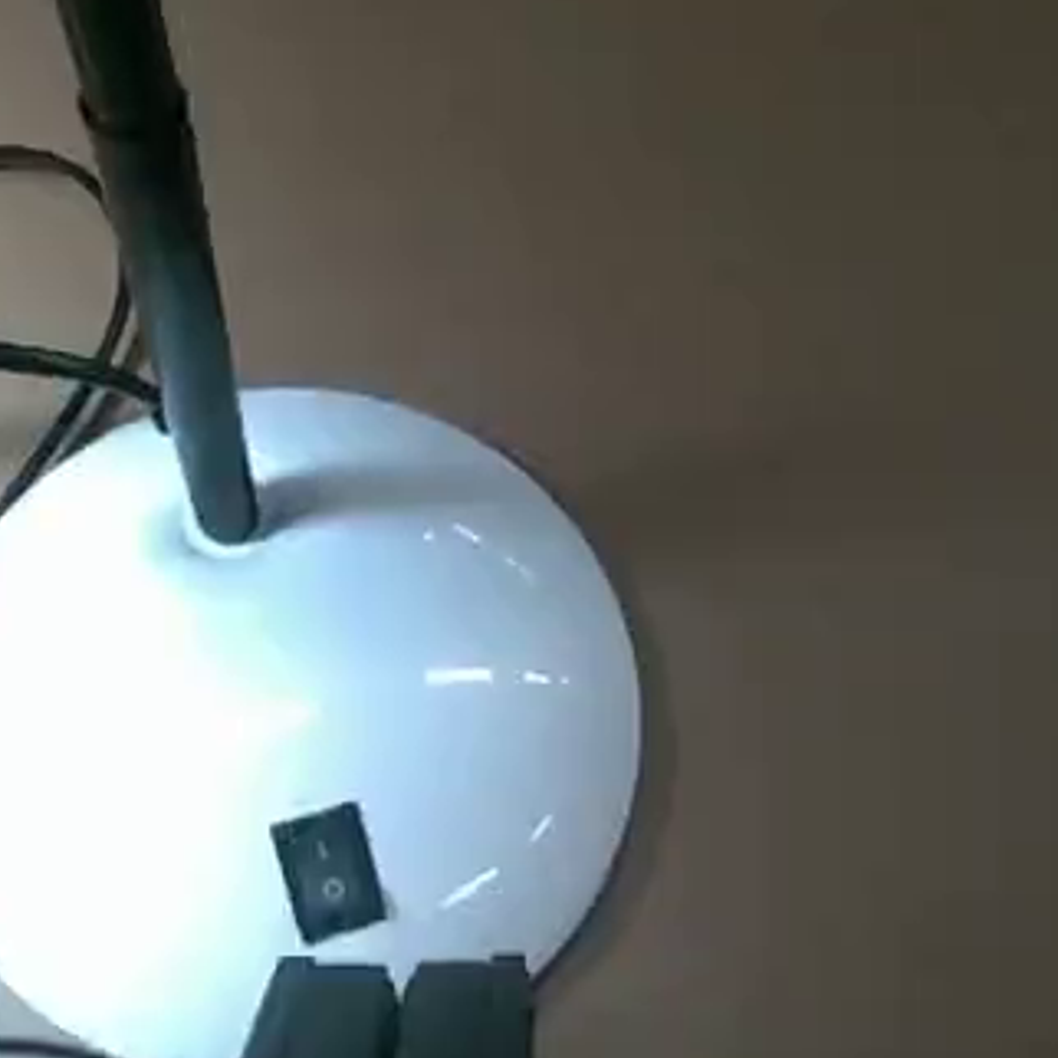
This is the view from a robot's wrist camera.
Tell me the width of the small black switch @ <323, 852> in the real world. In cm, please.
1.5 cm
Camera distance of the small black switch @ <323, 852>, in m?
0.215 m
